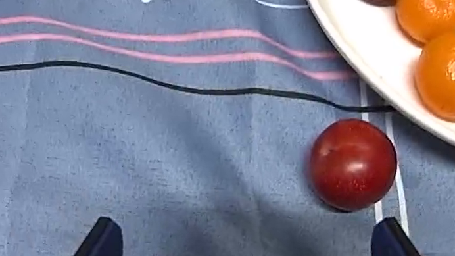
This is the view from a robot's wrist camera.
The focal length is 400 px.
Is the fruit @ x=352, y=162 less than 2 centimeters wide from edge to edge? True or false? false
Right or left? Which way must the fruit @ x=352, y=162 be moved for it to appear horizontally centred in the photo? left
